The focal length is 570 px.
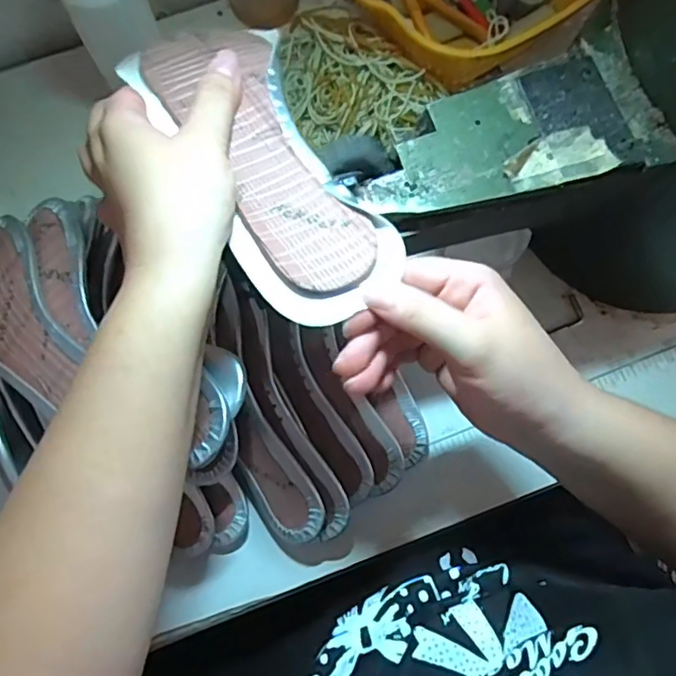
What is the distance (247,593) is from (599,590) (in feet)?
0.89

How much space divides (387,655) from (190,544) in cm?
16.9

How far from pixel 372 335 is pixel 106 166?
155mm

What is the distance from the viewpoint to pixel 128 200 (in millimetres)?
269

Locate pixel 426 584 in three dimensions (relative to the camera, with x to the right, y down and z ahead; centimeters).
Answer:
(5.4, 15.0, 34.9)

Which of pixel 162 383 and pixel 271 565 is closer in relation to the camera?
pixel 162 383

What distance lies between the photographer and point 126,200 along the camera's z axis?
269 mm

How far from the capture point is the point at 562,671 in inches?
9.04

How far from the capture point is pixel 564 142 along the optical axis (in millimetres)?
308

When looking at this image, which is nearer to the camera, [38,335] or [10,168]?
[38,335]

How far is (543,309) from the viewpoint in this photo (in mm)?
479

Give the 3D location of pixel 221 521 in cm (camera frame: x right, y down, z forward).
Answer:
(-8.7, 13.7, 42.5)

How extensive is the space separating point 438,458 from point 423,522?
50 millimetres

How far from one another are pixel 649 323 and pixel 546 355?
251 mm

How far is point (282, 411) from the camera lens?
0.42 meters

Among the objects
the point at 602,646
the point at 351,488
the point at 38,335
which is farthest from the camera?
the point at 351,488

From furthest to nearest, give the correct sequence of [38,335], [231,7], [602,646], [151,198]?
[231,7] > [38,335] > [151,198] > [602,646]

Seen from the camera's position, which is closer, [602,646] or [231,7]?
[602,646]

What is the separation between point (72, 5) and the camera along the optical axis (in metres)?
0.38

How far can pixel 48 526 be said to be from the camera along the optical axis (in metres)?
0.23

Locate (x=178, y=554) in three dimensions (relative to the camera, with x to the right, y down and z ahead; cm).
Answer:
(-12.1, 16.4, 43.2)

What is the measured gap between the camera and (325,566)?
43.5 centimetres

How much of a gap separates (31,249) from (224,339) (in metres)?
0.14
